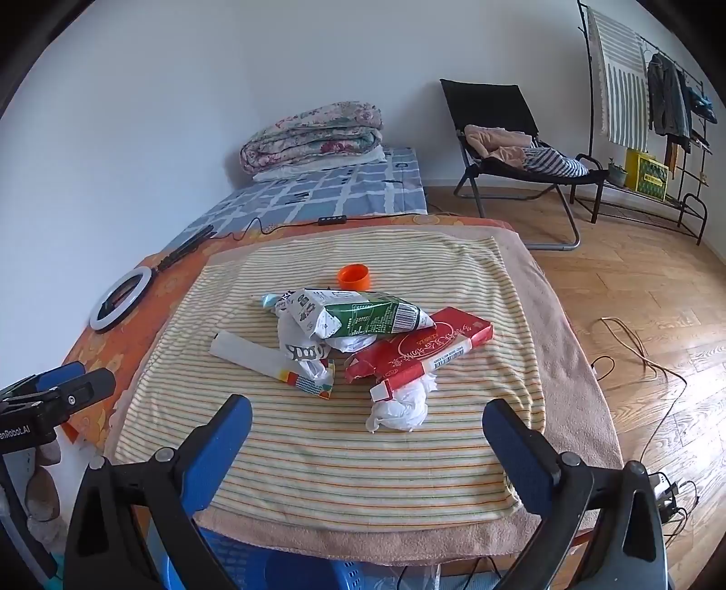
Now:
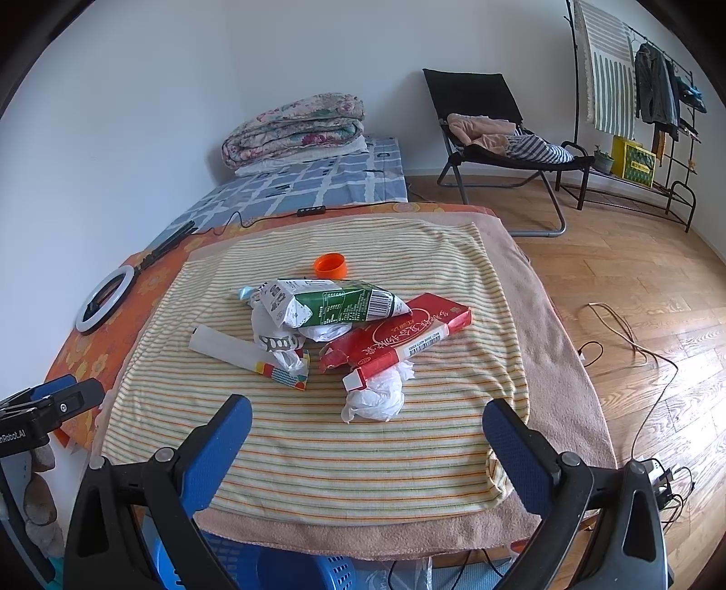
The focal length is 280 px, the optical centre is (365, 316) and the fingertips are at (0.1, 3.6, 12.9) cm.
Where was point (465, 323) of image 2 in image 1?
[487, 338]
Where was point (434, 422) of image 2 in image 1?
[455, 433]
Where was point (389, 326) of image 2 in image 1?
[413, 339]
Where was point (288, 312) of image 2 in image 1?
[319, 323]
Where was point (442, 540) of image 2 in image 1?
[459, 546]
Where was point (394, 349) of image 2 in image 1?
[420, 362]
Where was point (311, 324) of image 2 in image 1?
[340, 335]
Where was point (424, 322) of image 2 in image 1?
[448, 336]
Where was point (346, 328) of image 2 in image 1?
[371, 339]
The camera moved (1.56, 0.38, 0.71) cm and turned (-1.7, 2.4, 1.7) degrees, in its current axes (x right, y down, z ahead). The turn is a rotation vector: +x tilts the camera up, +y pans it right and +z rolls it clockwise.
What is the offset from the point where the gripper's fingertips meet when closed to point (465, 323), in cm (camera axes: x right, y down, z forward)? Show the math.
Match in image 1: (487, 338)
Lens distortion: small
With the camera's turn undone = (487, 338) rotated by (1.7, -2.4, -1.7) degrees = (474, 326)
Shift in x = 474 − 465 = 9 px, too small to triangulate
Estimated depth ≈ 27.6 cm
Right of the camera ≈ 10.4 cm
Down from the camera ≈ 0.8 cm
From the fingertips = (right, down, depth) − fingertips = (10.4, 0.8, 27.6) − (0.1, 3.6, 12.9) = (10.3, -2.8, 14.7) cm
Between the fingers? no
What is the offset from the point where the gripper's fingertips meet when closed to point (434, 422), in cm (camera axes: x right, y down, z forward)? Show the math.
Match in image 1: (455, 433)
Lens distortion: too large to triangulate
Estimated depth ≈ 24.0 cm
Right of the camera ≈ 6.4 cm
Down from the camera ≈ 9.9 cm
From the fingertips = (right, down, depth) − fingertips = (6.4, 9.9, 24.0) − (0.1, 3.6, 12.9) = (6.3, 6.3, 11.1) cm
Between the fingers? no
